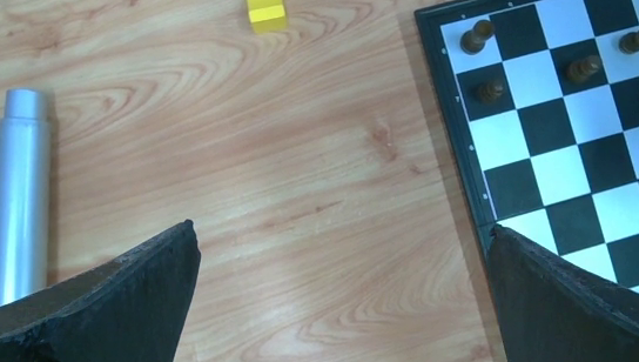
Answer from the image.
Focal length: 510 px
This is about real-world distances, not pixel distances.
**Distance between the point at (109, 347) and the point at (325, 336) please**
Approx. 287mm

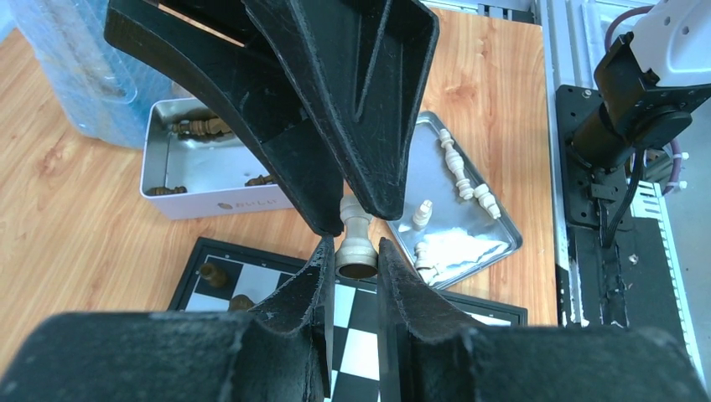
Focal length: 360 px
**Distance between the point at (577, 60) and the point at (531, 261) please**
Approx. 323mm

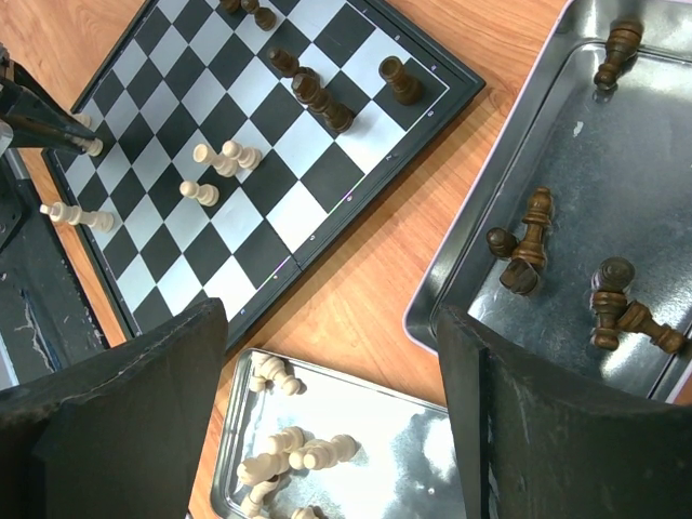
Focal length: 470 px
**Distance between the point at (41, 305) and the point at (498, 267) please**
Approx. 449mm

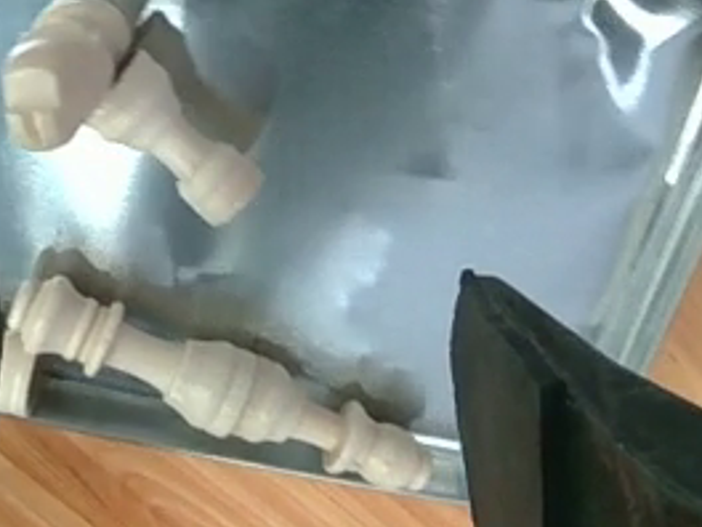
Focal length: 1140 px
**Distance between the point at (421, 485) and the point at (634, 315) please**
Approx. 55mm

